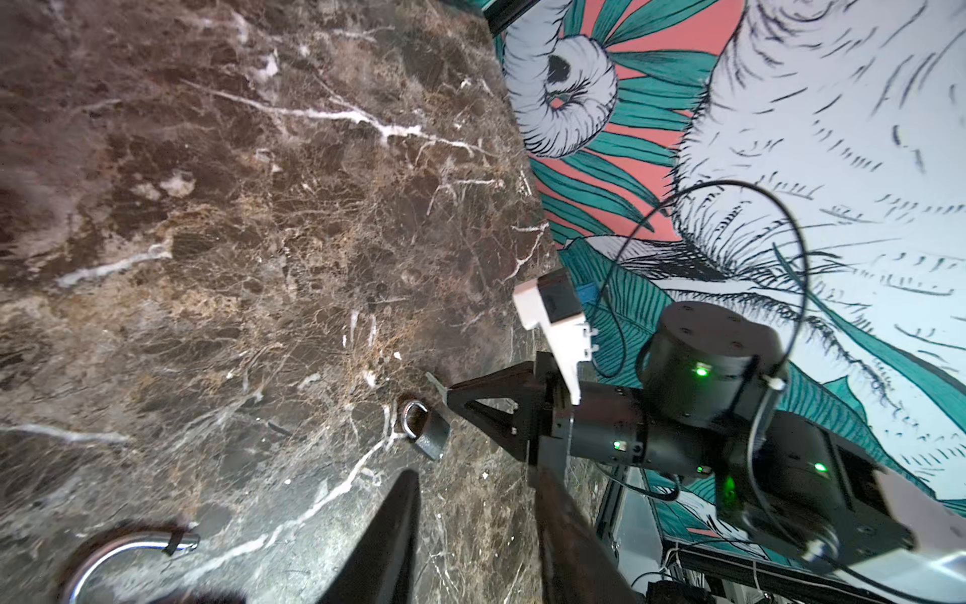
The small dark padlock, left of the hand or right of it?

left

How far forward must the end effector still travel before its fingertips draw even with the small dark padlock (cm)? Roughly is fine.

15 cm

